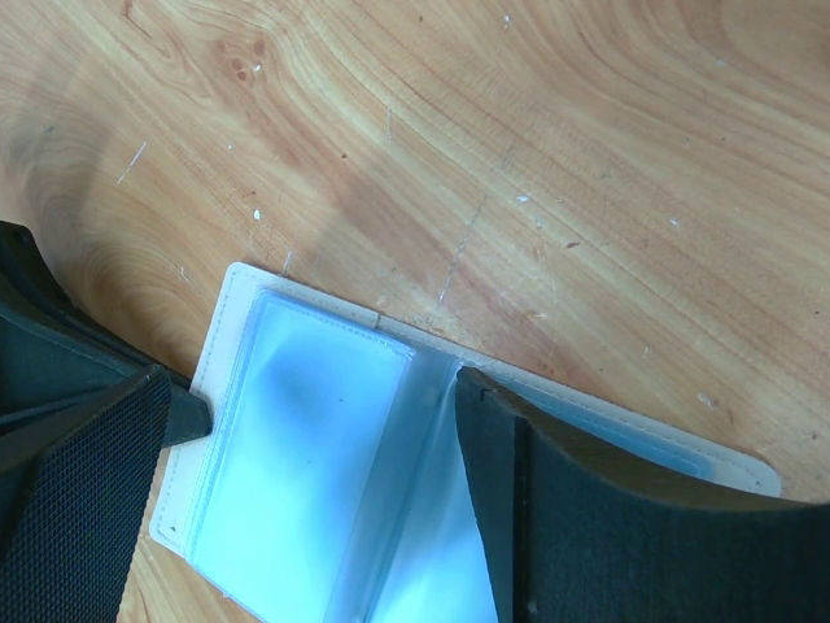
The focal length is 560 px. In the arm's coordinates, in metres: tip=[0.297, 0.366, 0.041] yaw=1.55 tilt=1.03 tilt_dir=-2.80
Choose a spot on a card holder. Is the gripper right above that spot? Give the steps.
Card holder: at (309, 441)
Where the gripper would land: (333, 379)
Error right in the image ≈ -0.009 m
Error up in the image ≈ -0.018 m
Image right, in the arm's axes = (cos(yaw), sin(yaw)) = (cos(1.55), sin(1.55)) = (0.021, 1.000)
Image up, in the arm's axes = (-sin(yaw), cos(yaw)) = (-1.000, 0.021)
Move = error right · image right + error up · image up = -0.009 · (0.021, 1.000) + (-0.018) · (-1.000, 0.021) = (0.018, -0.009) m
Target = tip + move = (0.297, 0.366) + (0.018, -0.009) = (0.315, 0.357) m
Length of the move = √(0.018² + (-0.009)²) = 0.02012 m
Lined up (within 0.02 m)? 0.02012 ≥ 0.02, so no
